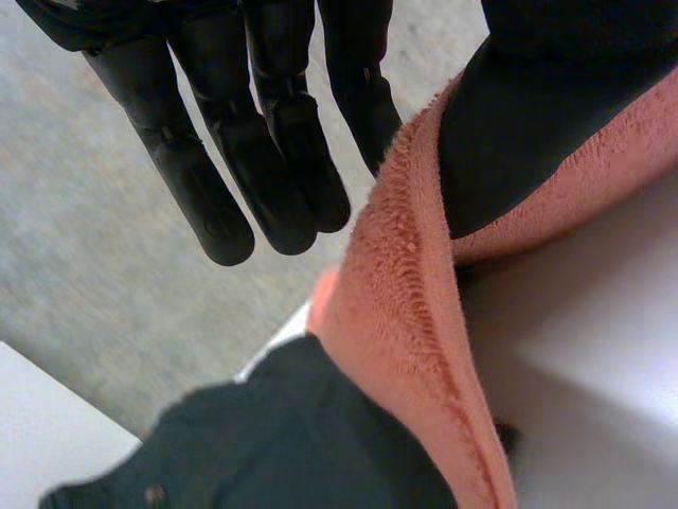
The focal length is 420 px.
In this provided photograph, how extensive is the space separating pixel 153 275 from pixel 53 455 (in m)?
0.235

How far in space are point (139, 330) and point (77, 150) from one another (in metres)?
0.250

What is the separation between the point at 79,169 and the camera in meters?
0.535

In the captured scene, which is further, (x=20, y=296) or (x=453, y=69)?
(x=453, y=69)

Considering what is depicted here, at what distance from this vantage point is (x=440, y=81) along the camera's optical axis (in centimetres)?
64.2

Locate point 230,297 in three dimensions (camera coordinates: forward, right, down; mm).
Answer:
(596, -157, 56)

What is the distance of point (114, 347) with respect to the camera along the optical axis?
22.24 inches

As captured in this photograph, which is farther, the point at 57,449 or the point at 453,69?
the point at 453,69

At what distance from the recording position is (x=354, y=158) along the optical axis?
2.035 ft

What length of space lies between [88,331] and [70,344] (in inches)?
1.09

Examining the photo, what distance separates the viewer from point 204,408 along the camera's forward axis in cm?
36.7

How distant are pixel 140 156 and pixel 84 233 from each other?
4.94 inches

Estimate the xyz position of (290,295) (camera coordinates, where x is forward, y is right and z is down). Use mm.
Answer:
(615, -73, 55)

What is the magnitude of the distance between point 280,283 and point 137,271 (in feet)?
0.639

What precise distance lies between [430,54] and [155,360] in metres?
0.607

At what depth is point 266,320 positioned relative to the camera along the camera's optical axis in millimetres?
611

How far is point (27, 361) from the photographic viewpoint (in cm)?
52.6

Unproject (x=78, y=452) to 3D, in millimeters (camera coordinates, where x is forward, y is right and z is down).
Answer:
(493, -313, 232)

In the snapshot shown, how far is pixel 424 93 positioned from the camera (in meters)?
0.637

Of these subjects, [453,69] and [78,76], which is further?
[453,69]

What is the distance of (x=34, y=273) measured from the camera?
0.534 metres
